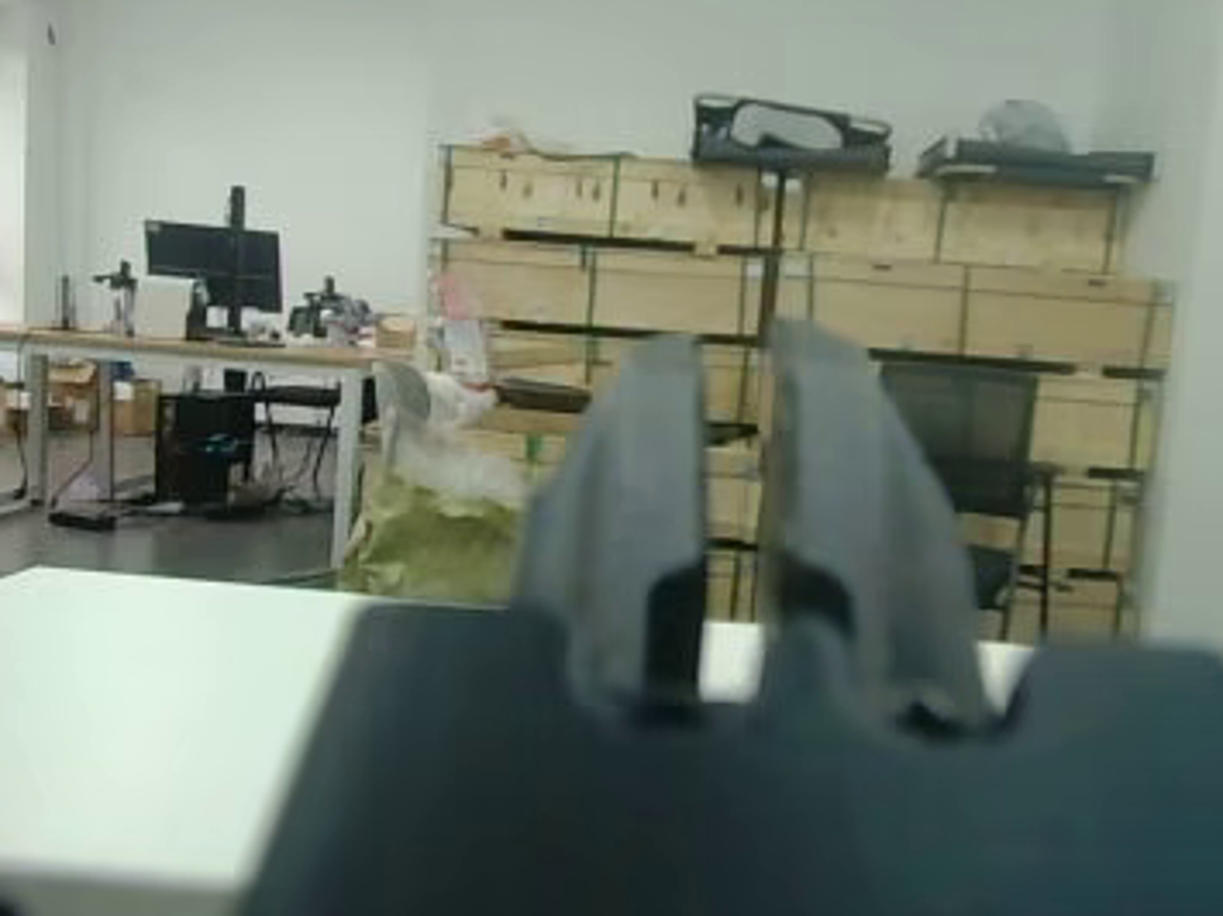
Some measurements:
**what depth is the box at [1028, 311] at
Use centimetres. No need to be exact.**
247 centimetres

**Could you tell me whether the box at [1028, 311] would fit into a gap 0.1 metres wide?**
nope

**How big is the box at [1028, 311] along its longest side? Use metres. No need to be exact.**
0.43 metres

